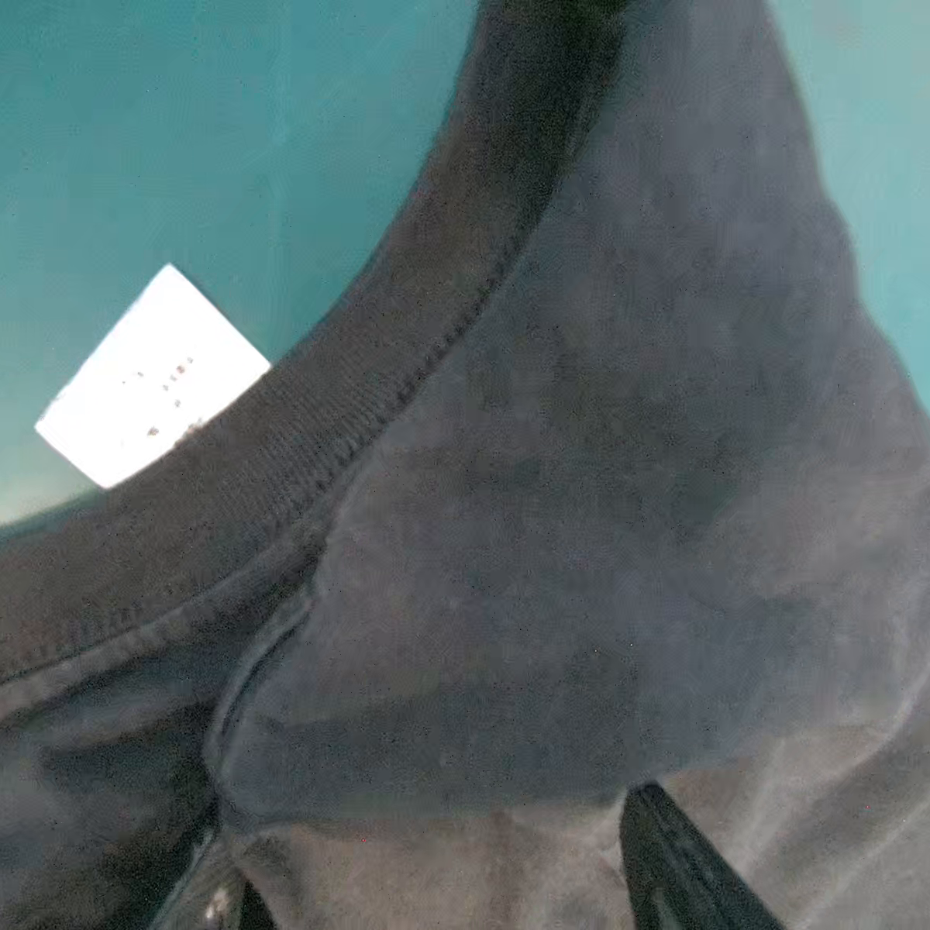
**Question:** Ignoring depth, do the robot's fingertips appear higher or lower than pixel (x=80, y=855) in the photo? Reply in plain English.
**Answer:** In the photo, the robot's fingertips appear higher than pixel (x=80, y=855).

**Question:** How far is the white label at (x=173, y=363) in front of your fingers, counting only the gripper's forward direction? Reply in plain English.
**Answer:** 0.7 inches ahead.

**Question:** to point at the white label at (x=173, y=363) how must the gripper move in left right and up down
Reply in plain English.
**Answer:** You'd go 1.5 inches to the left and 2.7 inches up.

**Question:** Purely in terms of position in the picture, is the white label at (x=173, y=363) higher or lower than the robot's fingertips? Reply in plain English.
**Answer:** The white label at (x=173, y=363) is higher in the picture.

